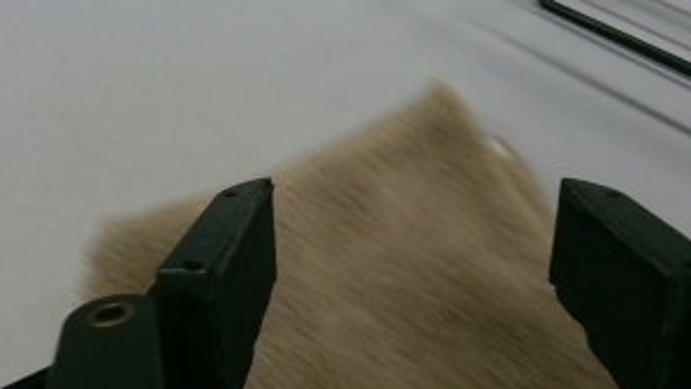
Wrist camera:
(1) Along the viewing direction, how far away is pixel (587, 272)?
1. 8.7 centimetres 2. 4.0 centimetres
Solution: 1
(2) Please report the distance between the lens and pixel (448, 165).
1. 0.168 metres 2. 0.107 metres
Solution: 1
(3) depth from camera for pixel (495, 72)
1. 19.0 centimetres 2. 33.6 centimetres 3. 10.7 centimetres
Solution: 1
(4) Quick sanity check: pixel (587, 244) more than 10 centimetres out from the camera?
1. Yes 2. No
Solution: 2
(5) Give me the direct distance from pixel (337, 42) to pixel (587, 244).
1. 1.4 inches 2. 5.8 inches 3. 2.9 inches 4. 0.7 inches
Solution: 2
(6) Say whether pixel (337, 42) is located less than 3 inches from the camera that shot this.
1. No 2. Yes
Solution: 1
